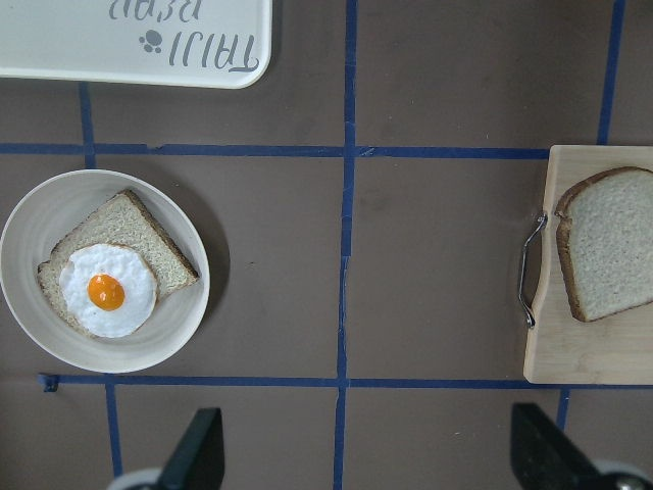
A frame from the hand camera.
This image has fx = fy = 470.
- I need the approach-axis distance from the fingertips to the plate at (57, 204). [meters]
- 0.291 m
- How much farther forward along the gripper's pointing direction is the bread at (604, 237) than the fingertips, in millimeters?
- 283 mm
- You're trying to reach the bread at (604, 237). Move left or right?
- Right
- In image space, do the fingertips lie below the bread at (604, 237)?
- Yes
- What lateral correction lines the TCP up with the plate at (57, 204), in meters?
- 0.267 m to the left
